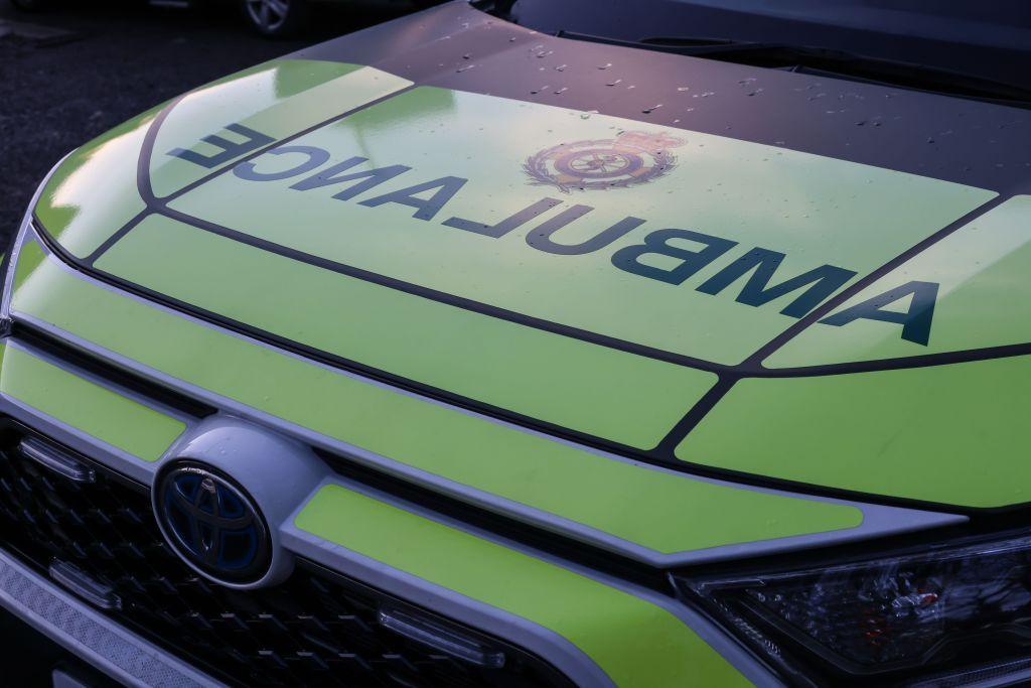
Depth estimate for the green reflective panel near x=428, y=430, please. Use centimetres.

Around 166.7 centimetres

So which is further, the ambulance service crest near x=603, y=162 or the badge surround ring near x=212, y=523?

The ambulance service crest

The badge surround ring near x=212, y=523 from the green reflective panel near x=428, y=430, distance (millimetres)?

Around 241 millimetres

